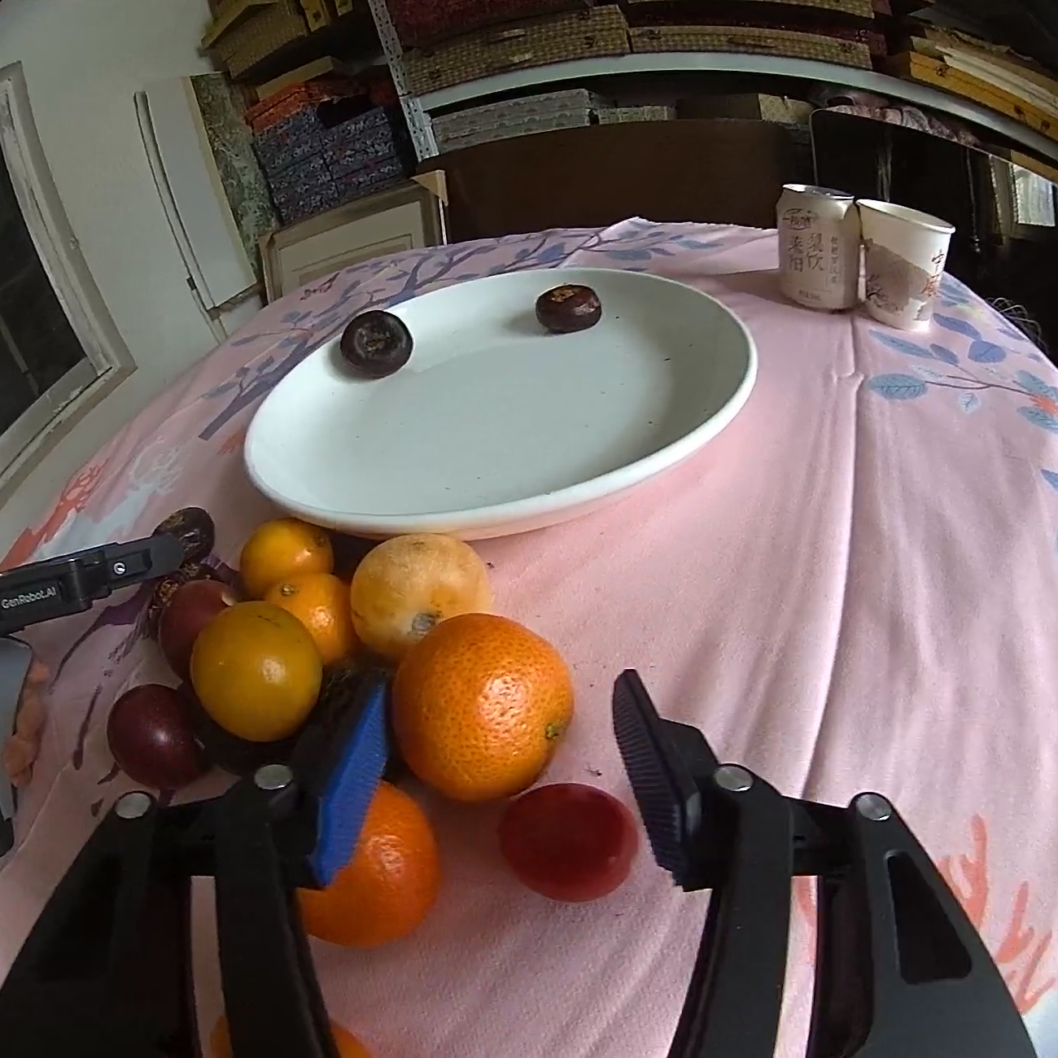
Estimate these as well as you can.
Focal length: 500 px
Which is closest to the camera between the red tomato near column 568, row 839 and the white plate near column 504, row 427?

The red tomato, I think.

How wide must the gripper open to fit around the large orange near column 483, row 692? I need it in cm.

I'd put it at 4 cm.

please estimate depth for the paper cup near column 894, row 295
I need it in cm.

It's about 23 cm away.

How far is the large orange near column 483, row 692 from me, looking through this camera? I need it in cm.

The camera is 10 cm from the large orange near column 483, row 692.

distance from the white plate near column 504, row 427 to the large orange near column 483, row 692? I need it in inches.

Roughly 6 in in a straight line.

